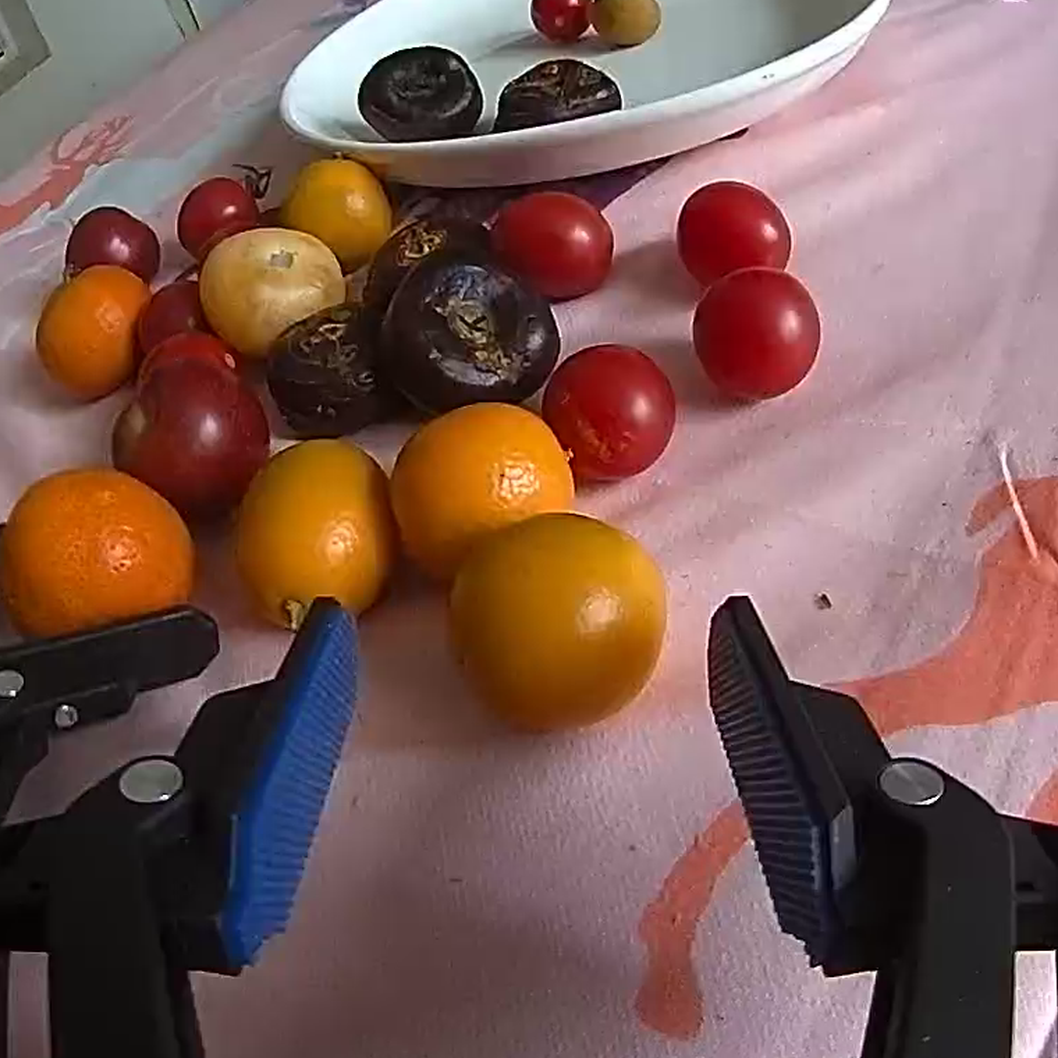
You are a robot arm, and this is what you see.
Going by the photo, to move the dark fruit @ (472,329) to where the cherry tomato @ (758,329) is, would you go right or left?
[A] right [B] left
[A] right
The gripper's maximum opening is 7 cm. Is the cherry tomato @ (758,329) too wide to go between the fingers?
[A] No [B] Yes
[A] No
